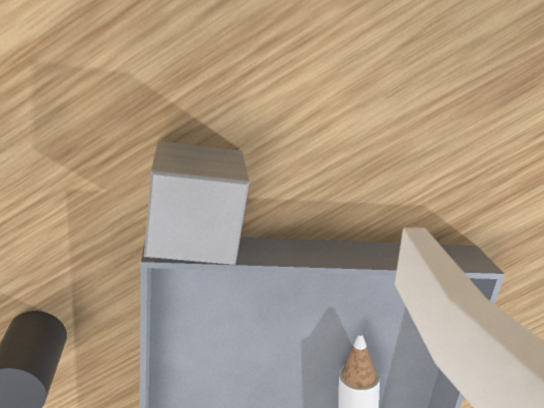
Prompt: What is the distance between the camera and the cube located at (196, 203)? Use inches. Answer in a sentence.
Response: It's 7.0 inches away.

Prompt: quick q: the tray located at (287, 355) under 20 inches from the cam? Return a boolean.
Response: True

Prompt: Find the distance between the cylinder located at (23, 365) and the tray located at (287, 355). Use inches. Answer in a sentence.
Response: They're about 4.6 inches apart.

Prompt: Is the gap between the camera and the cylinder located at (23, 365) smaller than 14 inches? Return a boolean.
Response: True

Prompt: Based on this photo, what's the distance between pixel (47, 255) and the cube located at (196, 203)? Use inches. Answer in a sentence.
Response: It's about 3.2 inches.

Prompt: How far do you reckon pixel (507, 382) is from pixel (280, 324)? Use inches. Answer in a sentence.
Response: My estimate is 6.4 inches.

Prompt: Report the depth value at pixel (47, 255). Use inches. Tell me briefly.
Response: About 8.5 inches from the camera.

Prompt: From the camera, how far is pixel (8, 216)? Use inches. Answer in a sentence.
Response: The camera is 8.2 inches from pixel (8, 216).

